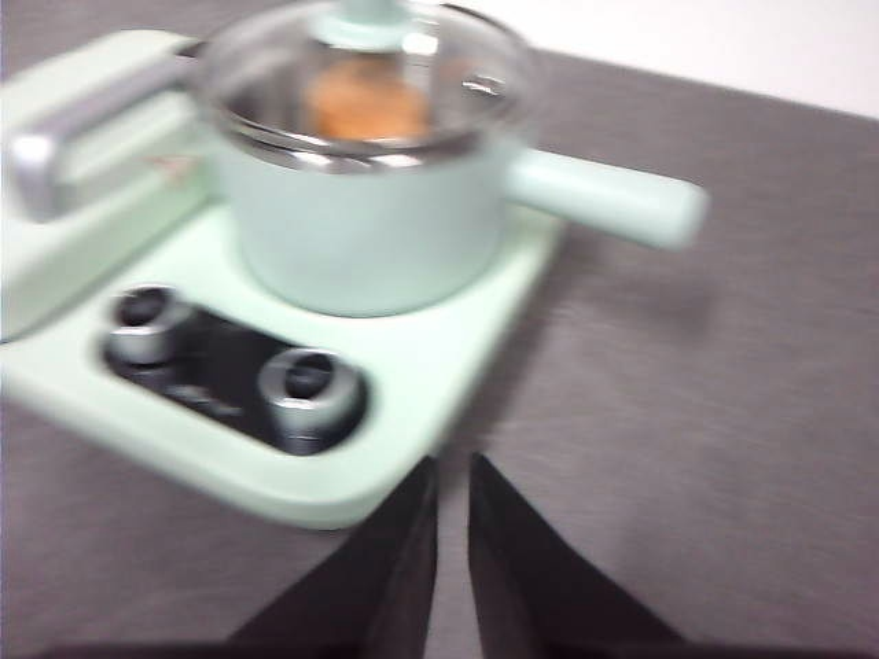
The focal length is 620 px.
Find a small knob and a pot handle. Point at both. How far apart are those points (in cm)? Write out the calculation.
Small knob: pixel (151, 316), depth ≈ 26.5 cm
Pot handle: pixel (651, 209), depth ≈ 26.6 cm
Offset in the image plane ≈ 21.9 cm
Depth offset = 26.6 - 26.5 = 0.1 cm
Total distance = √(offset in the image plane² + depth offset²) = √(21.9² + 0.1²) = 21.9 cm
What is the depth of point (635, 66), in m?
0.645
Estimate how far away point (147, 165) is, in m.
0.320
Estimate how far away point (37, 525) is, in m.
0.277
